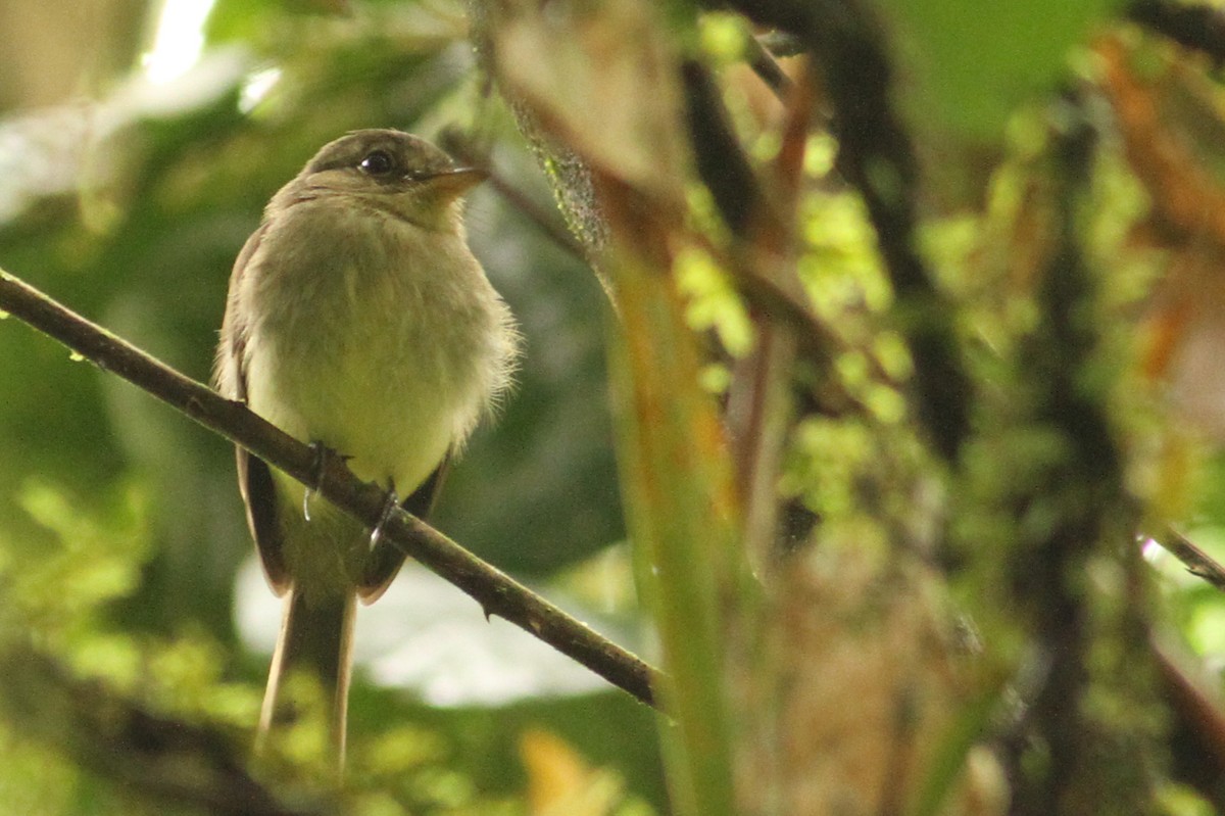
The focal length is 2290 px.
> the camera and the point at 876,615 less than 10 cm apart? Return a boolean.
false
